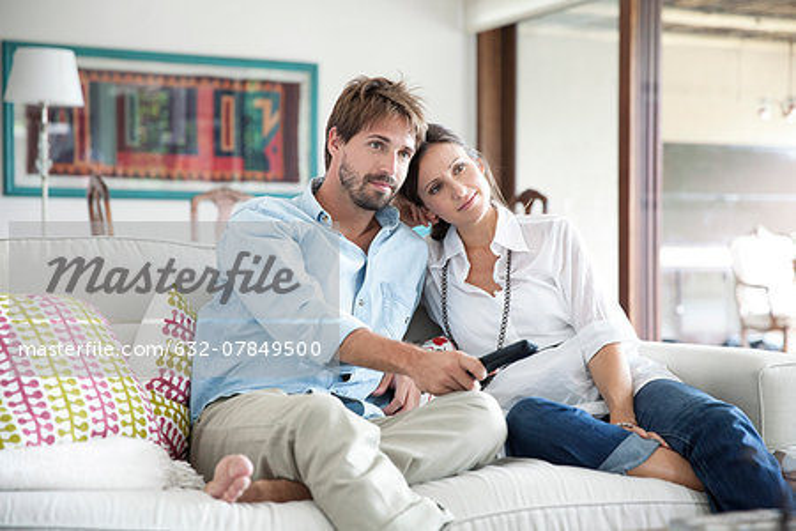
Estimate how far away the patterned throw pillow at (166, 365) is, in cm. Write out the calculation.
Opposite edges: (175, 291), (167, 451)
Real size: about 34.8 cm
Apparent size = sqrt((175 - 167)^2 + (451 - 291)^2) = 160 px
Focal length: about 1000 px
Depth = focal length * real size / apparent size = 1000 * 34.8 / 160 = 217.5 cm
